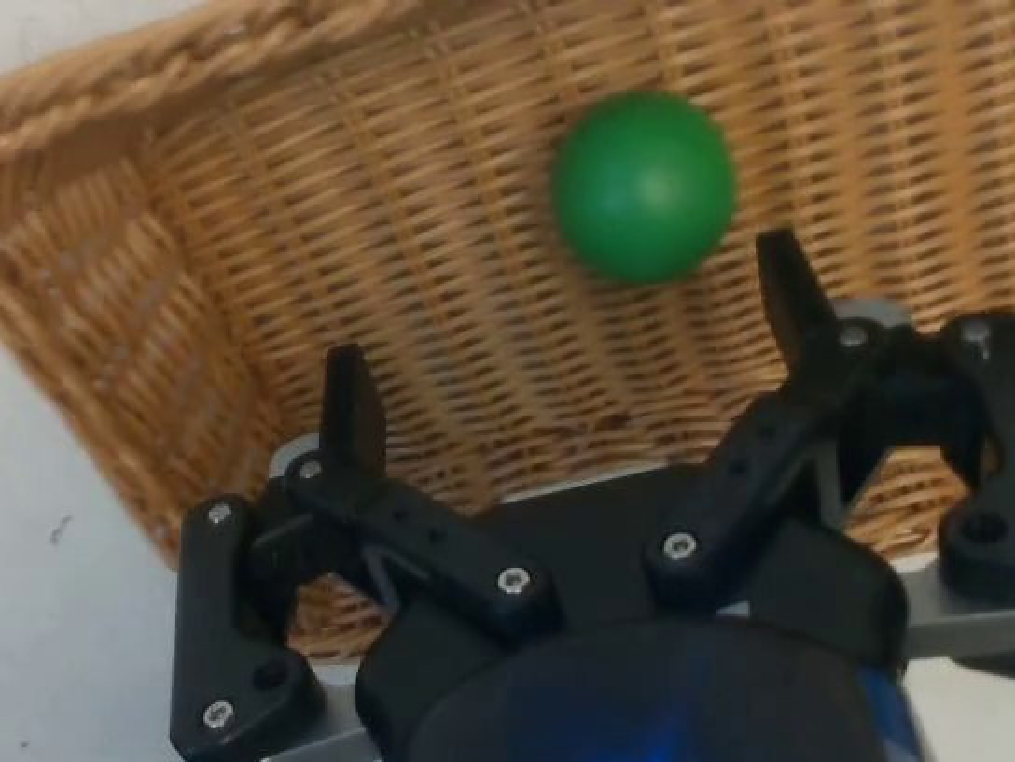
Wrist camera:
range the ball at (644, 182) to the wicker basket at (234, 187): 0.108 m
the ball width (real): 0.042 m
